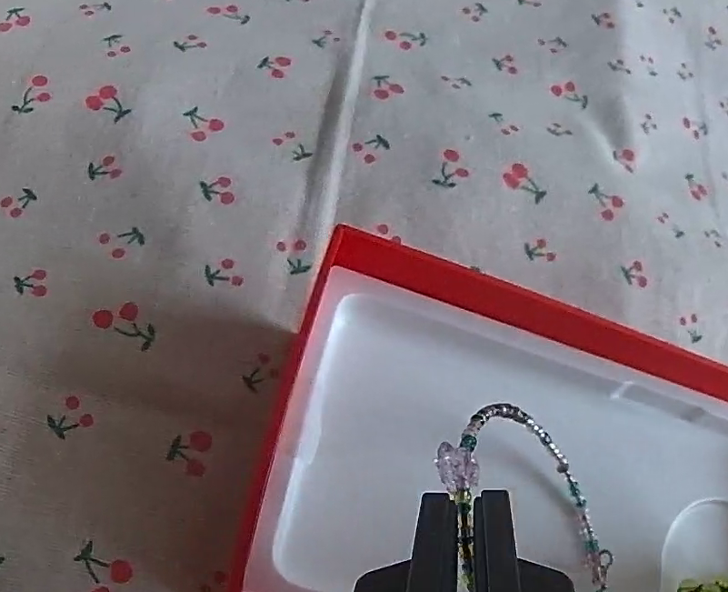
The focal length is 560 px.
[request] What depth would a depth sensor at the camera report for pixel <505, 155>?
[reply] ~0.258 metres.
[request] What's the z-distance of pixel <161, 118> from the camera?
[reply] ~0.229 metres.
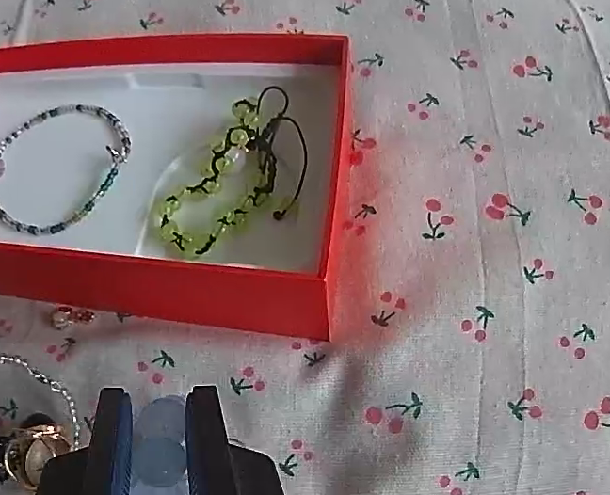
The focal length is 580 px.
[request] What depth would a depth sensor at the camera report for pixel <307, 210>?
[reply] ~0.189 metres.
[request] What's the z-distance of pixel <161, 273> from the camera?
[reply] ~0.170 metres.
